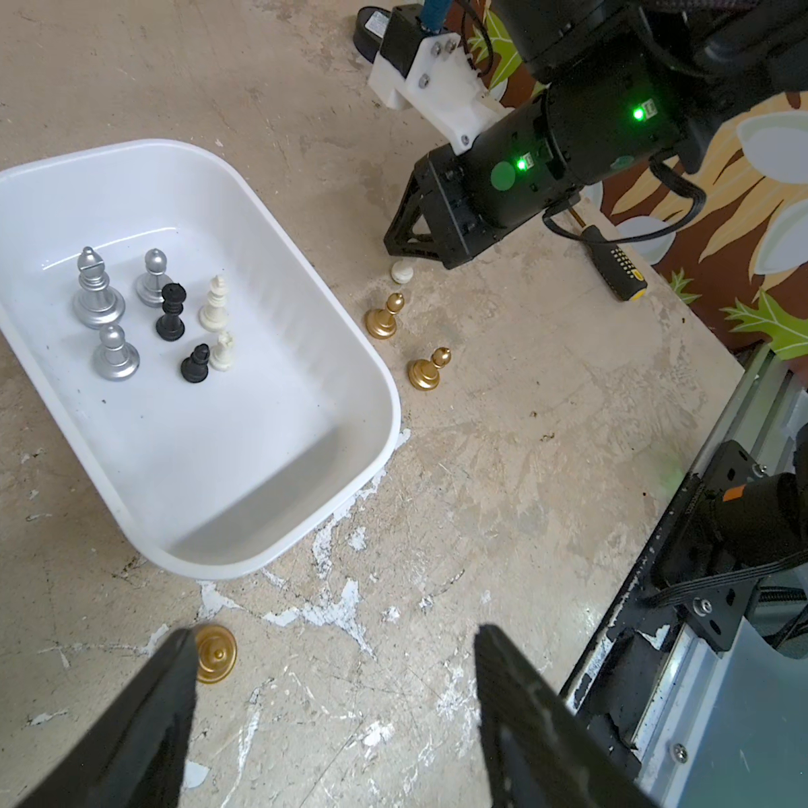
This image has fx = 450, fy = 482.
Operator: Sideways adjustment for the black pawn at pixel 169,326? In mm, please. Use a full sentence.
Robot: The lateral offset of the black pawn at pixel 169,326 from the gripper fingertips is 113 millimeters to the left.
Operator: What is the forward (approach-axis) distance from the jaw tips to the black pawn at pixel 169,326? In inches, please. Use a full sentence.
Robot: The along-axis distance from the fingertips to the black pawn at pixel 169,326 works out to 8.8 inches.
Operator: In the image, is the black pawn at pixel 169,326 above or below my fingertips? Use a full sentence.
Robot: The black pawn at pixel 169,326 appears above the fingertips in the image.
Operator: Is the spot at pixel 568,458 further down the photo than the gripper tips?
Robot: No.
